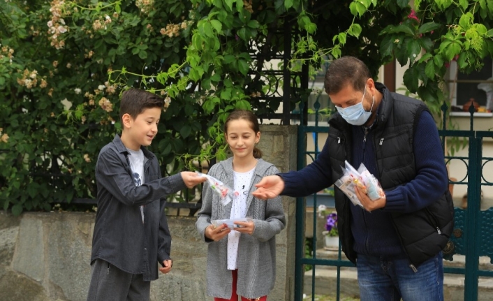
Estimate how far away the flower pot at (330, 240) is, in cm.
836.7
